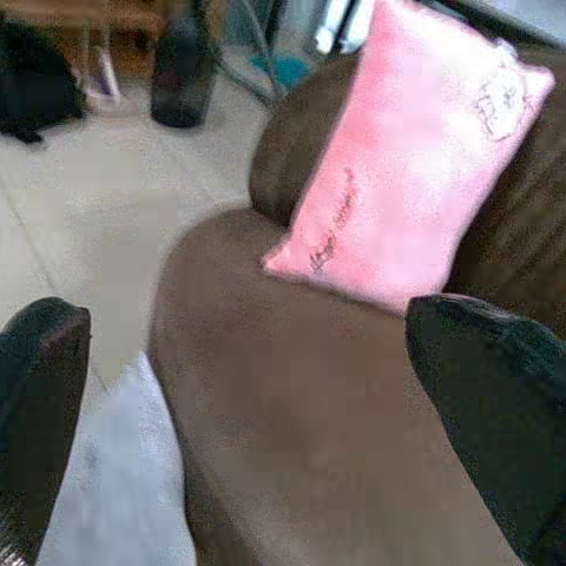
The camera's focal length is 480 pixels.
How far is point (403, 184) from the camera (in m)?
0.611
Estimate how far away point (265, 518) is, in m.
0.488
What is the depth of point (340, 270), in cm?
65.2
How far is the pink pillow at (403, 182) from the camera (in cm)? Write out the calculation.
Physical size ≈ 37.3 cm
Endpoints: (354, 296), (471, 28)
Size in the image = √((471 - 354)² + (296 - 28)²) = 292 px
Distance = focal length × physical size / size in the image = 480 × 37.3 / 292 = 61.3 cm
